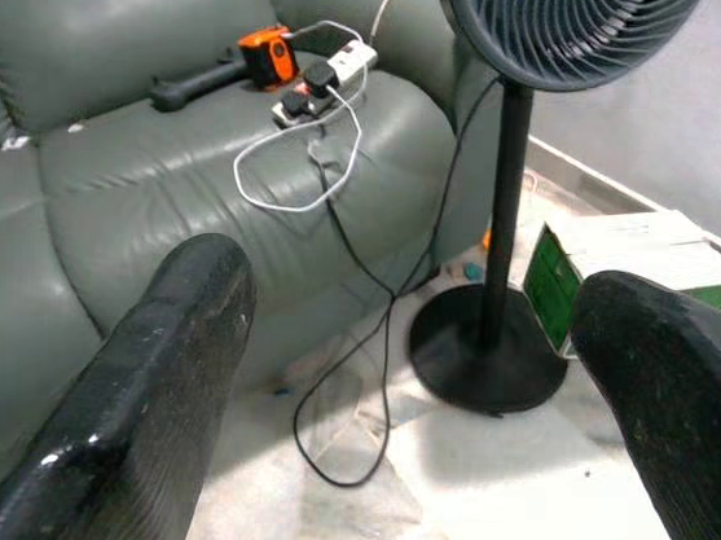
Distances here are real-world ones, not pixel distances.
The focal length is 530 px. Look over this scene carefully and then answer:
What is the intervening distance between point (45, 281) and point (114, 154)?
10.99 inches

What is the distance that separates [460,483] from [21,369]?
24.46 inches

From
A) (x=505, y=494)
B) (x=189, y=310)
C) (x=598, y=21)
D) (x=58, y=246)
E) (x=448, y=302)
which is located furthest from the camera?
(x=448, y=302)

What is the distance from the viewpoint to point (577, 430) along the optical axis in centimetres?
87.2

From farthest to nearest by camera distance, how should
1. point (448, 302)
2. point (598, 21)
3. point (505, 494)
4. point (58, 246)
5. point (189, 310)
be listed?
1. point (448, 302)
2. point (505, 494)
3. point (58, 246)
4. point (598, 21)
5. point (189, 310)

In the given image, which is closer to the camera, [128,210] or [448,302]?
[128,210]

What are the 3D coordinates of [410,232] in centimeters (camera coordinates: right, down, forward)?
(7.8, -5.7, 80.7)

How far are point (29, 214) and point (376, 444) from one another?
616 mm

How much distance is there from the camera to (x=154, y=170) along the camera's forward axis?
77.8cm

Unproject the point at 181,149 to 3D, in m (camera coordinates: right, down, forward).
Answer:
(-0.271, -0.184, 0.810)

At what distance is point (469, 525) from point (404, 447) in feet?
0.50

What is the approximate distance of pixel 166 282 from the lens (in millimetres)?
82

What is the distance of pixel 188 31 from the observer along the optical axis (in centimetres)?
96.9

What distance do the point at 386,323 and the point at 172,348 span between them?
0.99 m

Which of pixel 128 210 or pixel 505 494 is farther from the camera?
pixel 505 494

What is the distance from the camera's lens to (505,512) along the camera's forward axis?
79.6cm

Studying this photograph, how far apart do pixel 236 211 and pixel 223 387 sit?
0.61 metres

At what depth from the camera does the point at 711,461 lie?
0.210 ft

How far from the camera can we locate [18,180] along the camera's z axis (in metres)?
0.80

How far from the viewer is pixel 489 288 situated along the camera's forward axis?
879mm

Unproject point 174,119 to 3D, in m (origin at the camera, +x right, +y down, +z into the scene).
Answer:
(-0.308, -0.249, 0.881)

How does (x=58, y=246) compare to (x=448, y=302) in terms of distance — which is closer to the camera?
(x=58, y=246)

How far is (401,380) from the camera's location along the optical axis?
965 mm
